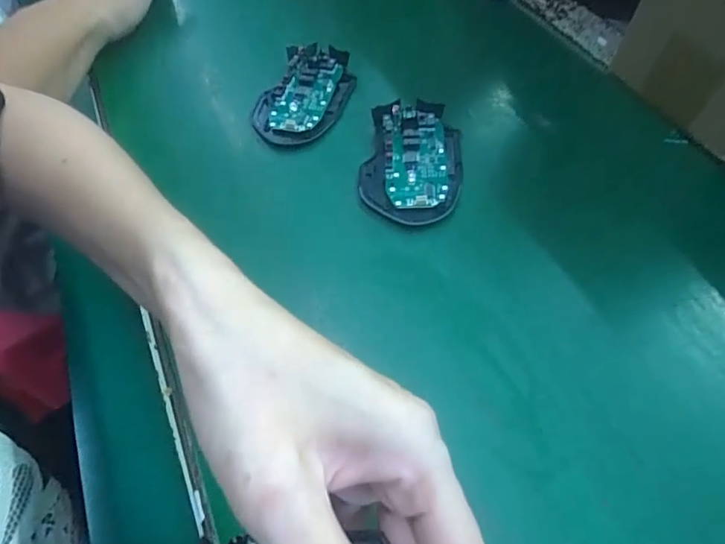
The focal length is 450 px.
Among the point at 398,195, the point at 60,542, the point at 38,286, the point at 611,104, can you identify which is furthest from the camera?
the point at 38,286

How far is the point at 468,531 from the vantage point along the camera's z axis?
0.124m

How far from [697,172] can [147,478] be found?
1.381 feet

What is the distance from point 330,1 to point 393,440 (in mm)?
828

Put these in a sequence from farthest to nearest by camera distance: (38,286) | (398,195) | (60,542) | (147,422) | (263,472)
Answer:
(38,286), (398,195), (147,422), (60,542), (263,472)

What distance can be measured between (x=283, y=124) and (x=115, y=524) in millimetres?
287

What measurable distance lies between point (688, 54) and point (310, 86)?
0.280 meters

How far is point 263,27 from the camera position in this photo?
0.836m

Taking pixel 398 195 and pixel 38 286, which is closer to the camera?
pixel 398 195

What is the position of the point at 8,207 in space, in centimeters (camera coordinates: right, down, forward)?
(-18.0, -3.3, 22.9)

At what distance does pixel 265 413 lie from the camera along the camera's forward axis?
0.394 ft

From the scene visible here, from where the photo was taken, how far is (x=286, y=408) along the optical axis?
0.124 m

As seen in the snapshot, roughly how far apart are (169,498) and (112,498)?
3.1 centimetres

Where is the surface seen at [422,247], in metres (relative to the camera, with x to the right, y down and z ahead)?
(0.040, -0.016, 0.302)

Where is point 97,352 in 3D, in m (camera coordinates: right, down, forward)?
(-0.160, 0.048, 0.272)

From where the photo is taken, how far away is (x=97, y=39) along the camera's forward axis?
40.5 cm

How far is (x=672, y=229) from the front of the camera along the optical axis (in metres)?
0.358

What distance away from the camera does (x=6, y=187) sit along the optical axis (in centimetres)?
22.0

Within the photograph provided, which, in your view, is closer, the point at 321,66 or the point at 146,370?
the point at 146,370

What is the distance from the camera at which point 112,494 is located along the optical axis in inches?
9.51

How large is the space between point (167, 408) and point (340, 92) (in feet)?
0.926

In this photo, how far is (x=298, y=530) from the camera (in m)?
0.109

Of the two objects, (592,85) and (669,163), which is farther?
(592,85)
